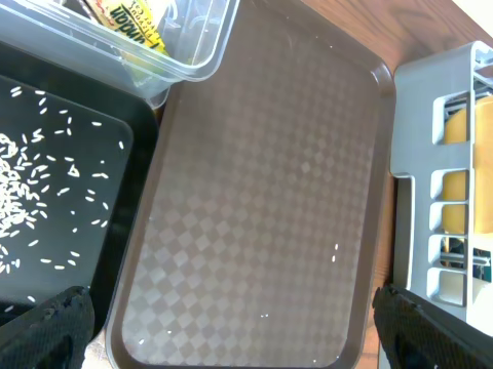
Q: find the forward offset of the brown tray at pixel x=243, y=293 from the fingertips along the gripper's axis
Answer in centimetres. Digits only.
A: 18.1
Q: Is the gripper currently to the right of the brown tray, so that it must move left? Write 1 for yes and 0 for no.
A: 0
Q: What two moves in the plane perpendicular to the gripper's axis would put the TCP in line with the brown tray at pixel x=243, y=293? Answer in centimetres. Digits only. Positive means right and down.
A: [1.2, 17.2]
